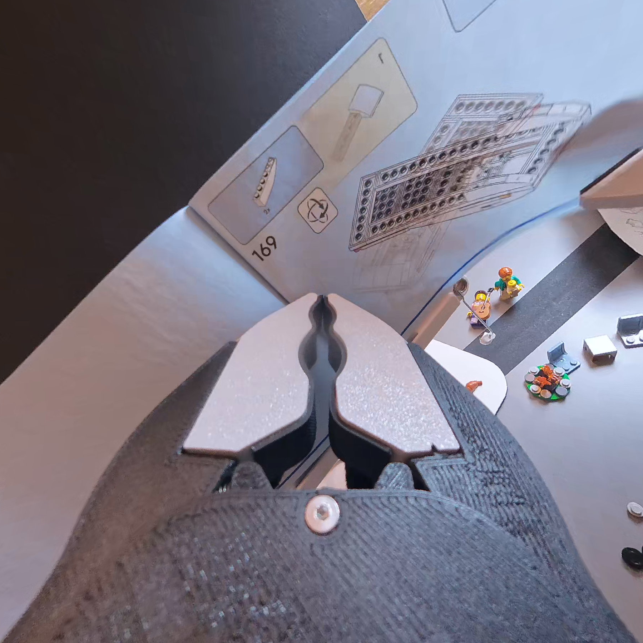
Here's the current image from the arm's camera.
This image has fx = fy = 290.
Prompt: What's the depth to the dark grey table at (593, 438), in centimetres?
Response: 22.3

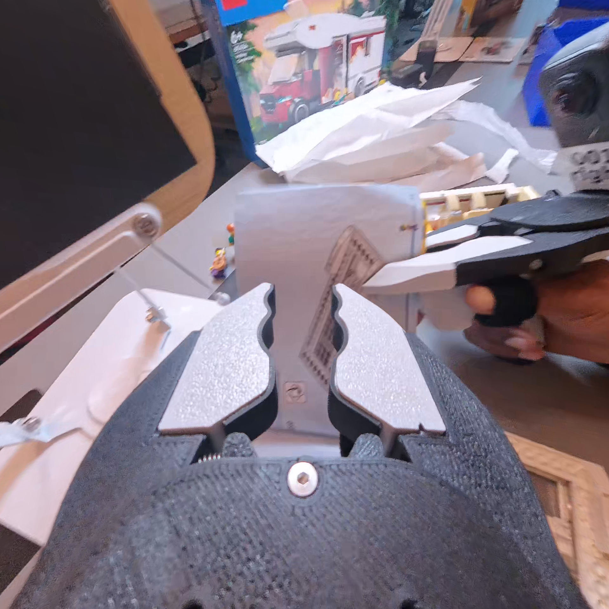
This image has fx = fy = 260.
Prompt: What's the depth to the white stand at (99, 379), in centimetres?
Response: 25.4

